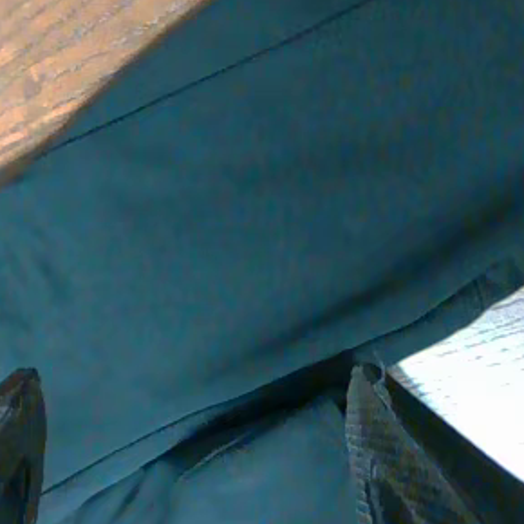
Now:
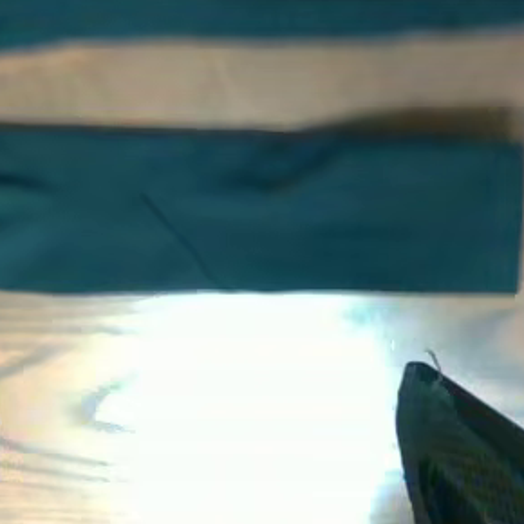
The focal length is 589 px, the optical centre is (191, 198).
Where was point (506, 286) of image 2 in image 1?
out of view
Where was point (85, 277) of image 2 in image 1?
out of view
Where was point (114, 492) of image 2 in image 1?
out of view
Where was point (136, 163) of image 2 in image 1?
hidden
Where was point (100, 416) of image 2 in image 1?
out of view
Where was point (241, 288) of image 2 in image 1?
out of view
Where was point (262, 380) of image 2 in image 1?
out of view
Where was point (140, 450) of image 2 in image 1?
out of view
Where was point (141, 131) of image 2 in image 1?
hidden
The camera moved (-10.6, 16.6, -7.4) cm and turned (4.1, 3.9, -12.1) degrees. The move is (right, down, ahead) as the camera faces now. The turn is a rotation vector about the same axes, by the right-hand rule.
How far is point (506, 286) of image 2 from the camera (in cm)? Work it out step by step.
Match in image 1: out of view, so can't triangulate
Estimated depth ≈ 27.6 cm
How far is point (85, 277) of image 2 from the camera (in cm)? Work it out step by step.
Match in image 1: out of view, so can't triangulate
Estimated depth ≈ 36.1 cm
